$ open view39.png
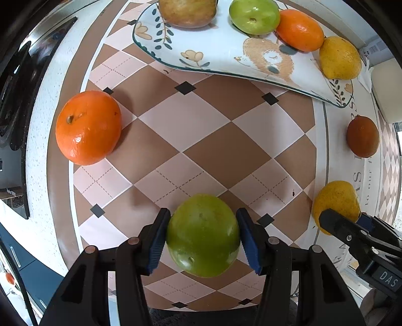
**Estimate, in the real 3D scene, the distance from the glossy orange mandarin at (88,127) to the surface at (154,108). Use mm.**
61 millimeters

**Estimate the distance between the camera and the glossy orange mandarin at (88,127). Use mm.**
81 millimeters

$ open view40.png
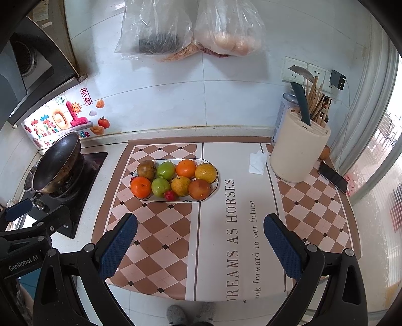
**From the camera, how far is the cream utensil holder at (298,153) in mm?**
364 millimeters

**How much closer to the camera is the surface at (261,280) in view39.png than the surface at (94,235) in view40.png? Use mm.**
237 millimeters

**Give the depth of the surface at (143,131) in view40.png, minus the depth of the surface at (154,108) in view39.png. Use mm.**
479 millimeters

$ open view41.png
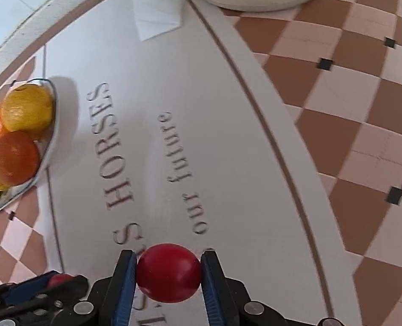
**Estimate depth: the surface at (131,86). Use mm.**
253 millimeters

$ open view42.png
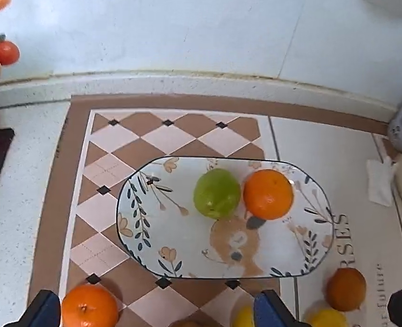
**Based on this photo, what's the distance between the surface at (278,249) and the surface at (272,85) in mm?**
267 millimeters

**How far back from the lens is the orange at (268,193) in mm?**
335 millimeters

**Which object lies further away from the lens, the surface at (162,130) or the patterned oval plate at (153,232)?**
the surface at (162,130)

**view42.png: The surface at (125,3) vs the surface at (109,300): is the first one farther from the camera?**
yes

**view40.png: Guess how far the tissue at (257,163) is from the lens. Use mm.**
488 millimeters

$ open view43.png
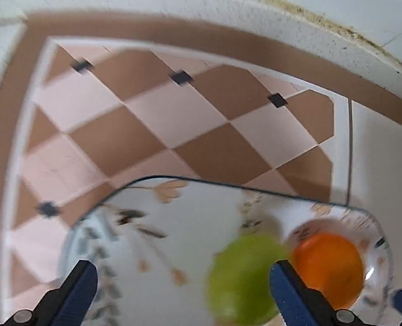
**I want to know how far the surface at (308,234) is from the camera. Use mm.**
188 millimeters

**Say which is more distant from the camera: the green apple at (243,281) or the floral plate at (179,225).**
the floral plate

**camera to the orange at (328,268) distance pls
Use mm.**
143 millimeters

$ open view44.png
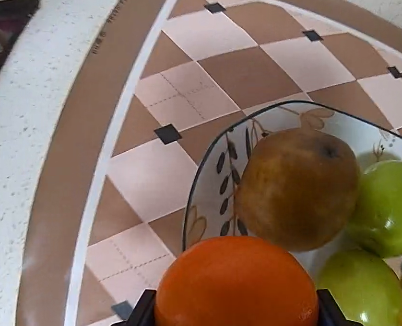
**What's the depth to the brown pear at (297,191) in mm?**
118 millimeters

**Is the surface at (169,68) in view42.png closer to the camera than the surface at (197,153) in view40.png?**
yes

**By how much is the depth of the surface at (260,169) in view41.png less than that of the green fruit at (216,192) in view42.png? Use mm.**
133 millimeters

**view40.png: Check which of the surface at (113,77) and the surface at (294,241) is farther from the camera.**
the surface at (113,77)

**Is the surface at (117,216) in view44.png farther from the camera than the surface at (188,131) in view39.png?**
yes

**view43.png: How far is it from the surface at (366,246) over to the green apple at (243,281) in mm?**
140 millimeters

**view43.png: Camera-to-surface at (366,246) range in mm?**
190 millimeters

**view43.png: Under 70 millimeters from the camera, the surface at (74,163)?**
no

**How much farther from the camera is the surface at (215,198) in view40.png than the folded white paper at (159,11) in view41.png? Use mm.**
188 millimeters

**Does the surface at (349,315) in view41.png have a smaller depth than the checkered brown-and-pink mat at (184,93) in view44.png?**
yes

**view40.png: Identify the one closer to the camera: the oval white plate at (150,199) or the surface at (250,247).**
the surface at (250,247)

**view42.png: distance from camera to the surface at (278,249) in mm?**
346 millimeters

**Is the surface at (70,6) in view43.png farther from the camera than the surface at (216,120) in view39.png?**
yes

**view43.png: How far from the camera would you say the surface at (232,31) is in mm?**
213 millimeters

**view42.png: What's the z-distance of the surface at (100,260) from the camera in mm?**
319 millimeters

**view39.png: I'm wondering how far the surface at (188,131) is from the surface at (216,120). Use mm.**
26 millimeters

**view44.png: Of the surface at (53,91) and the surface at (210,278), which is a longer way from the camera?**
the surface at (53,91)

